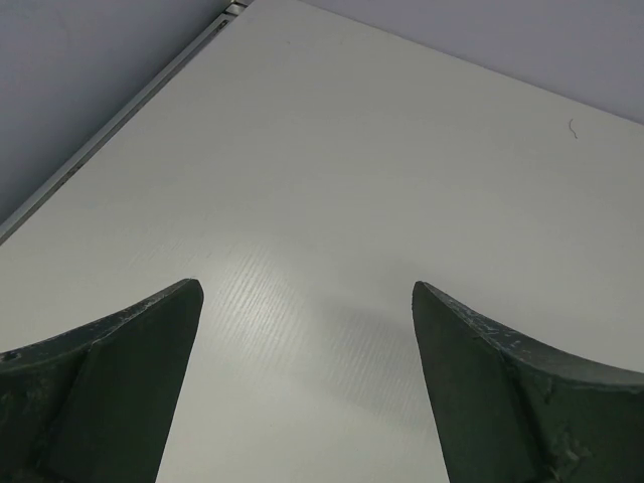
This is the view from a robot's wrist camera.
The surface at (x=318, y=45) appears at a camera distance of 536 millimetres.
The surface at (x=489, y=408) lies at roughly 82 millimetres from the camera.
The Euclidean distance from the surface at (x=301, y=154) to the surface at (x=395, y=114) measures 136 millimetres.
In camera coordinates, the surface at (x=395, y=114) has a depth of 483 millimetres.
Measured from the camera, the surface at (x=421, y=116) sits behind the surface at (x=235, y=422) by 183 millimetres.
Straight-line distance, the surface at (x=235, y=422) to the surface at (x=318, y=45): 475 millimetres.
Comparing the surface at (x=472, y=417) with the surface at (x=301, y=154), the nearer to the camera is the surface at (x=472, y=417).
